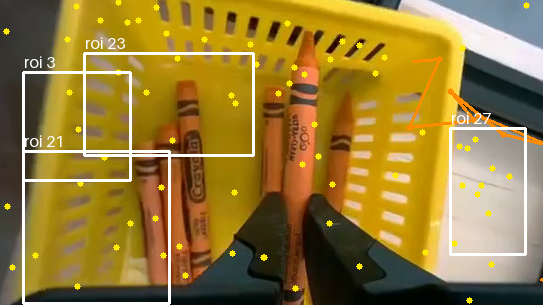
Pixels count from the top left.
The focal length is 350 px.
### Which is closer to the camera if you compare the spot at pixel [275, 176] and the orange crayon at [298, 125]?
the orange crayon at [298, 125]

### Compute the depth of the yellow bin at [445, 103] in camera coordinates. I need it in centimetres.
11.2 centimetres

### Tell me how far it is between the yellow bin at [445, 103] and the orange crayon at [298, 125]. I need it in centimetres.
5.0 centimetres

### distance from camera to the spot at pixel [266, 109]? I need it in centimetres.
15.0 centimetres

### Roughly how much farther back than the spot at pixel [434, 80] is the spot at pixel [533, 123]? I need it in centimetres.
5.0 centimetres

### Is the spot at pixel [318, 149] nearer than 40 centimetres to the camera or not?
yes

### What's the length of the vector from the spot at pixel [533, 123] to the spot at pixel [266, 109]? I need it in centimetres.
12.7 centimetres

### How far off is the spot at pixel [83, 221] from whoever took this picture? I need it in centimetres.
10.8 centimetres

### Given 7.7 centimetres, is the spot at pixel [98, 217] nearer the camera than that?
no

